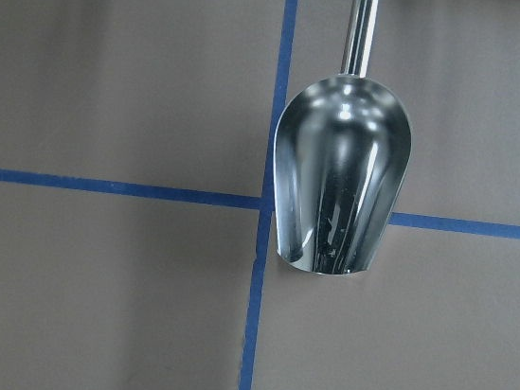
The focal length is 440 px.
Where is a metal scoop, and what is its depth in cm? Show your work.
Position in the image: (342, 187)
Edges: (277, 129), (409, 129)
Apparent size = 409 - 277 = 132 px
Real size ≈ 9.4 cm
Depth = focal length * real size / apparent size = 440 * 9.4 / 132 = 31.3 cm
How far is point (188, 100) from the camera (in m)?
0.358
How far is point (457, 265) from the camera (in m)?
0.346
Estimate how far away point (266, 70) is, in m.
0.356
